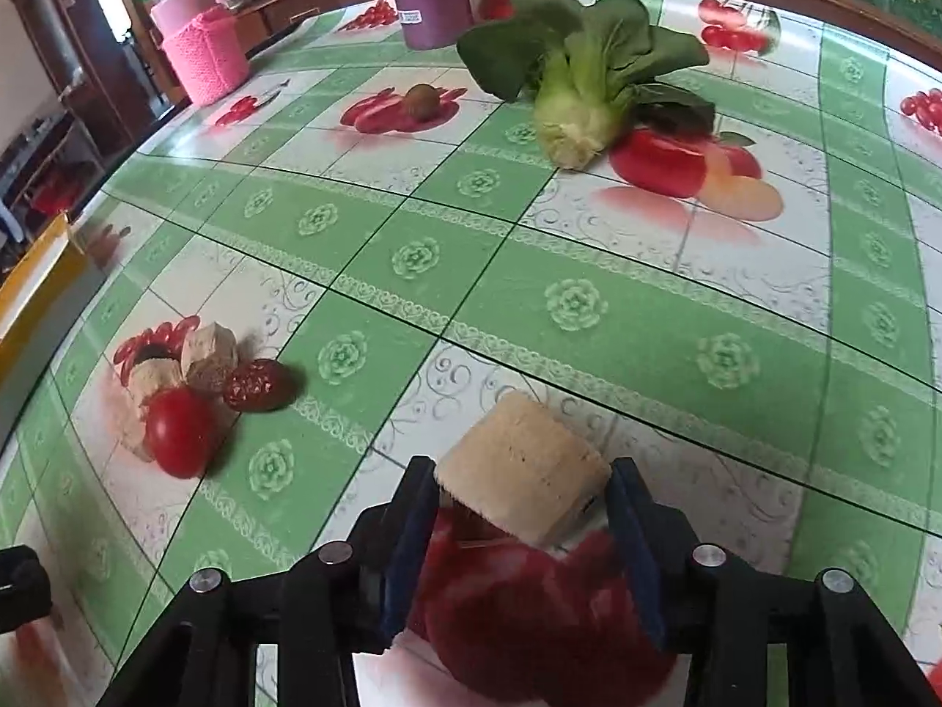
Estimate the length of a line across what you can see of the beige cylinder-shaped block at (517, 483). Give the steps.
True size ≈ 3.2 cm
Edge pixels: (486, 520), (569, 422)
Size in pixels = √((569 - 486)² + (520 - 422)²) = 128 px
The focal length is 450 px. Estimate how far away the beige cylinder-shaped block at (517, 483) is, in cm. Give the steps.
Distance = focal length · true size / size in pixels = 450 · 3.2 / 128 = 11.2 cm
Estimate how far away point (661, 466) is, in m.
0.128
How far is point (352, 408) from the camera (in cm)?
14.9
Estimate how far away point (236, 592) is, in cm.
6.6
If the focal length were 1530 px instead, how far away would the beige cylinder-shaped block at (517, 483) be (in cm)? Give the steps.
Distance = focal length · true size / size in pixels = 1530 · 3.2 / 128 = 38.2 cm
